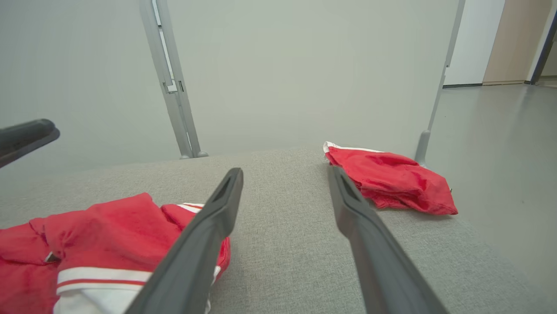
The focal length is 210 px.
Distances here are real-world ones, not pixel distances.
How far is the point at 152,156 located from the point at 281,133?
19.32 inches

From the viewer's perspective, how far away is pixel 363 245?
0.069 metres

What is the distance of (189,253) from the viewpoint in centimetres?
6.5

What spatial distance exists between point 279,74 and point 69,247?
2.254 ft

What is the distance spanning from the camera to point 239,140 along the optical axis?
825 mm

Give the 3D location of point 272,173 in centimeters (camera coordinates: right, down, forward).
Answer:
(-1.2, 3.3, 40.9)

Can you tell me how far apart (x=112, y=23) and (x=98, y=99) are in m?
0.240

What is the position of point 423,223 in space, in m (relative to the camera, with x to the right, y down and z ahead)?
(0.197, 0.092, 0.289)

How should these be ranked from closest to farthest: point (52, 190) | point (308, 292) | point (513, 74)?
point (308, 292) → point (52, 190) → point (513, 74)

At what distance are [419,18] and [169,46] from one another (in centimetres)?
83.2

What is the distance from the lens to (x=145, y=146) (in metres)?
0.775

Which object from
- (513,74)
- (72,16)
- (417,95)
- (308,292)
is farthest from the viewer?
(513,74)

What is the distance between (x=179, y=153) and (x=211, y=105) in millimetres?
222

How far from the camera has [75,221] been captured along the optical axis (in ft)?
0.683

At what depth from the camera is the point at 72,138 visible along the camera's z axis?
72.4 cm

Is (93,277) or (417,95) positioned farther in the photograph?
(417,95)

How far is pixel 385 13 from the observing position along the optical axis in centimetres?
69.6

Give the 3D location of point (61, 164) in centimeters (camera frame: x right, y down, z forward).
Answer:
(-79.7, 3.0, 75.6)

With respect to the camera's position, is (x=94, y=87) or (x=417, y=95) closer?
(x=94, y=87)

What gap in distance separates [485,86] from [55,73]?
4.495 meters

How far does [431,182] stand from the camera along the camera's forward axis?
0.989 feet

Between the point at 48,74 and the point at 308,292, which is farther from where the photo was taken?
the point at 48,74

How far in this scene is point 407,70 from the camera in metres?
0.791
